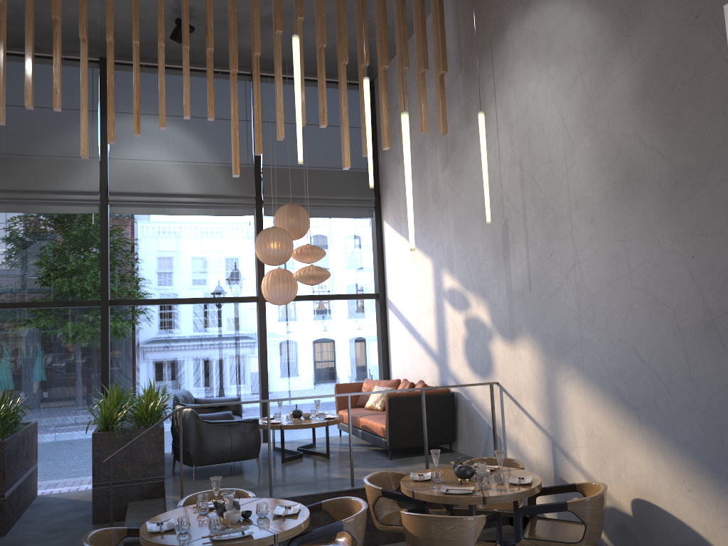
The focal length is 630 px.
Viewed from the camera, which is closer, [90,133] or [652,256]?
[652,256]

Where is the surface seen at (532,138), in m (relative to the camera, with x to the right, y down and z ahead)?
(1.55, -1.24, 5.82)

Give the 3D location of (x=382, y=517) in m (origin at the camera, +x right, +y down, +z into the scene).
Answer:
(0.15, 2.00, 5.17)

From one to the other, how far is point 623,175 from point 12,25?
7.25 meters

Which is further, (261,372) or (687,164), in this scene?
(261,372)

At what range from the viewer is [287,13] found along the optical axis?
7.70 metres

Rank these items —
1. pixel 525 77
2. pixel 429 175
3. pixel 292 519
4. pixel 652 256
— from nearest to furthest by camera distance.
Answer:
pixel 292 519, pixel 652 256, pixel 525 77, pixel 429 175

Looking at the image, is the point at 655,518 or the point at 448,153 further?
the point at 448,153

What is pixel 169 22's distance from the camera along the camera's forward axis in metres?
7.78

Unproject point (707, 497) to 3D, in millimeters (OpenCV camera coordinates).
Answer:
(2192, 1430, 4020)

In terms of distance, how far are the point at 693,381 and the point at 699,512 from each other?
848 mm

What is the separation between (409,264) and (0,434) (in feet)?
16.9

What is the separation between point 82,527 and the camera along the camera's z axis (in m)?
6.23

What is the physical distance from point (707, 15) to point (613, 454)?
315 centimetres

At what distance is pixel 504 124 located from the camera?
20.6 ft

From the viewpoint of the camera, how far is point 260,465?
711 centimetres

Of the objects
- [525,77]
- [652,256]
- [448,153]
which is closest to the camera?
[652,256]

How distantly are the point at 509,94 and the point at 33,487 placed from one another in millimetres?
6998

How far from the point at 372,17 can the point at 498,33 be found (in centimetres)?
214

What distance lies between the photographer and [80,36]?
5819mm

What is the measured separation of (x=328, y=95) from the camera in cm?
963

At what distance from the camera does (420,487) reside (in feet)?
15.8

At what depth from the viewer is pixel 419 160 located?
8251 mm
